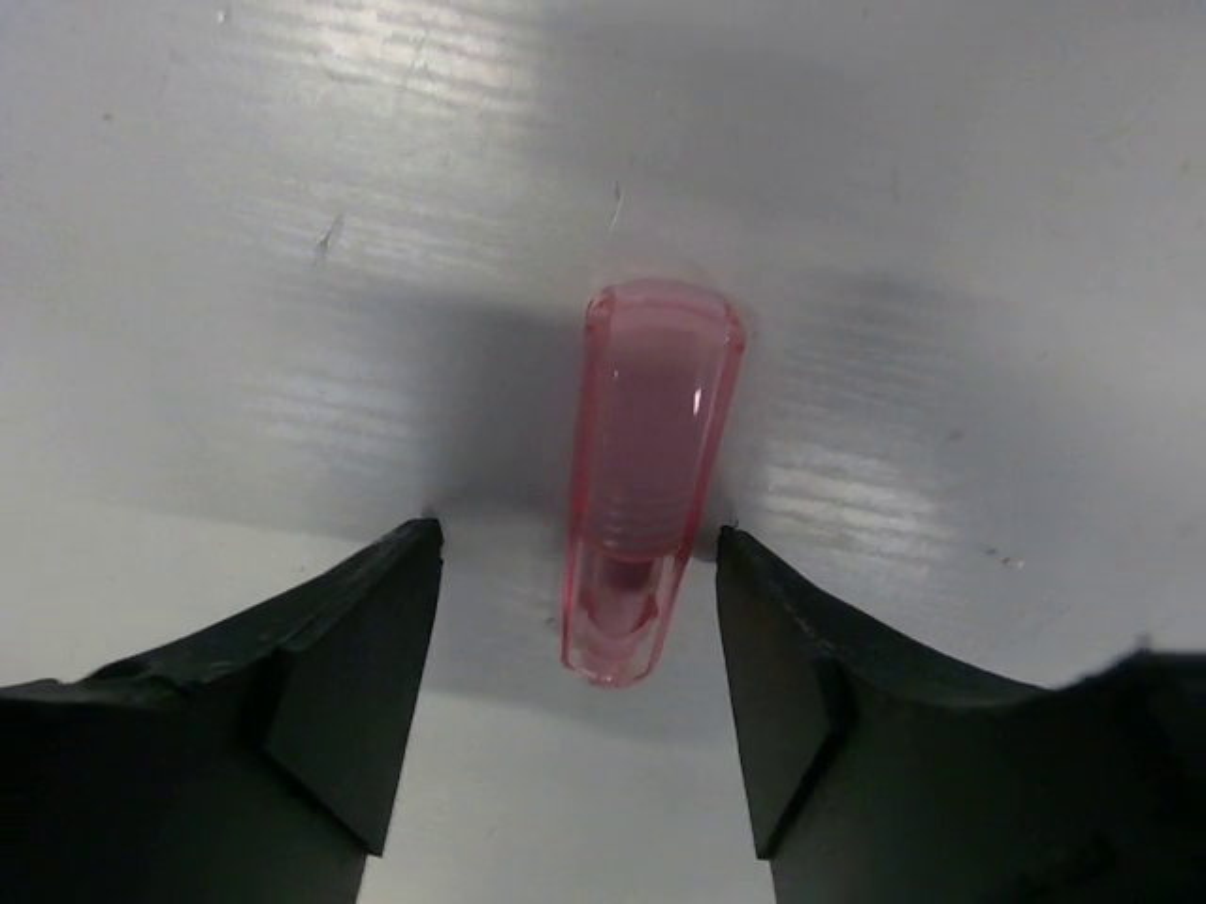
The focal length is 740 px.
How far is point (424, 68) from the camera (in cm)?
11.4
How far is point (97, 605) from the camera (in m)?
0.159
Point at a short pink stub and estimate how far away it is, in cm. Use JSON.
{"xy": [664, 338], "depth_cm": 12.3}
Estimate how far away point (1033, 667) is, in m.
0.165
